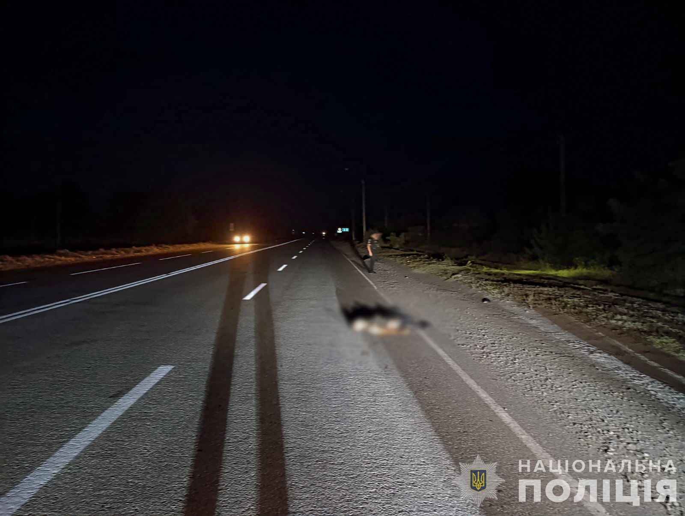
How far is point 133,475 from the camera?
9.61ft

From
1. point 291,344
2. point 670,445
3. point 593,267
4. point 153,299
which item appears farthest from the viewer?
point 593,267

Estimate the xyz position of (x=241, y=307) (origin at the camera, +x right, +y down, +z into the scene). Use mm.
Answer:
(-2288, 1108, 9344)

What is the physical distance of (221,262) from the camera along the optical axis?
824 inches

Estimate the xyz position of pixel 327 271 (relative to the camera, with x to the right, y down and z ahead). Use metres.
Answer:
(-0.64, 0.57, 18.00)

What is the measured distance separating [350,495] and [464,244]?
42610mm

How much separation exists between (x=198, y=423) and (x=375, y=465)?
1661 mm

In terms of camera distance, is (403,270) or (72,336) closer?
(72,336)

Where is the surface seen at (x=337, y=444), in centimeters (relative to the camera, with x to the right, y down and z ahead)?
(-4, 153, 339)

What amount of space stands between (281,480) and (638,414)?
3617 mm

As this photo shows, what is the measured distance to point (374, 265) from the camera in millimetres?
21344

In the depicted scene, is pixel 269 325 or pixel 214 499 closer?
pixel 214 499

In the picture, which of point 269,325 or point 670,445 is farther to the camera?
point 269,325

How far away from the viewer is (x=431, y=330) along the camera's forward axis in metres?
7.58

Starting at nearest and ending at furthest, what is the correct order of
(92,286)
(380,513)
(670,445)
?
(380,513) < (670,445) < (92,286)

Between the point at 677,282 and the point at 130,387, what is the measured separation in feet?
49.7

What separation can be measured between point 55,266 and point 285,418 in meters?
20.6

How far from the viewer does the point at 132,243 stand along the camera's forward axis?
1959 inches

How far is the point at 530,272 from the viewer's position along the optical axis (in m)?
18.7

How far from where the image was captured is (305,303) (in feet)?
33.1

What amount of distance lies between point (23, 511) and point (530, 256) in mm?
24020

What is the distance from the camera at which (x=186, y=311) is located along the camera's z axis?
875cm

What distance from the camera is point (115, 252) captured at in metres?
29.1
